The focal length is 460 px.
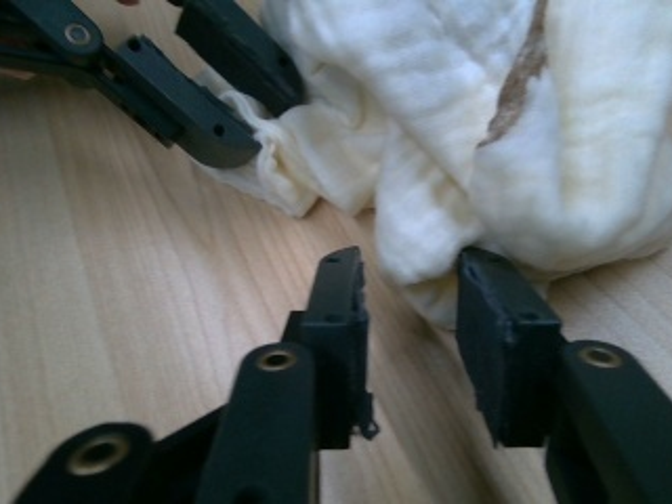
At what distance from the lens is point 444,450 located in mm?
101

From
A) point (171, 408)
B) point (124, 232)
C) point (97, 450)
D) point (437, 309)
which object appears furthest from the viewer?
point (124, 232)

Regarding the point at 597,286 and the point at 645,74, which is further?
the point at 597,286

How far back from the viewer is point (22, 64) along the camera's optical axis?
0.406 feet

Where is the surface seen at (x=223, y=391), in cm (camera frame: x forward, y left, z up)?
(12.0, 2.9, -3.6)

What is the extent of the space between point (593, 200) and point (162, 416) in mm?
111

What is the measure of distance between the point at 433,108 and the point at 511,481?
3.12 inches

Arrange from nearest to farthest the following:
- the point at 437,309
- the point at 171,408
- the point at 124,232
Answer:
the point at 437,309 → the point at 171,408 → the point at 124,232

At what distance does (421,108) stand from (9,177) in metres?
0.167

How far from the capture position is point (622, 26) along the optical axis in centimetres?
6.6

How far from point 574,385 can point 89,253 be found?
14.6 centimetres

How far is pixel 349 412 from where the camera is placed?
70 millimetres

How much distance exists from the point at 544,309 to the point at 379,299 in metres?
0.059

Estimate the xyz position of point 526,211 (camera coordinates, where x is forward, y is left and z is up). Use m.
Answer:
(0.072, -0.031, 0.007)

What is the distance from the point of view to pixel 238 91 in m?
0.138

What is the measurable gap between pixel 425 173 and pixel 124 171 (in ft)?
0.396

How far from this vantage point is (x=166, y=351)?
12.9cm

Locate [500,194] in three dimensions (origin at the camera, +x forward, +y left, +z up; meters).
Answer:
(0.073, -0.027, 0.009)

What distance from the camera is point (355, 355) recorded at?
0.071 m

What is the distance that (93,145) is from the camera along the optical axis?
0.176 m

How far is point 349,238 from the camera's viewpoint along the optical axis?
133 mm

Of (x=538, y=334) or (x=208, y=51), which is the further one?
(x=208, y=51)

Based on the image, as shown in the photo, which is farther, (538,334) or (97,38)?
(97,38)
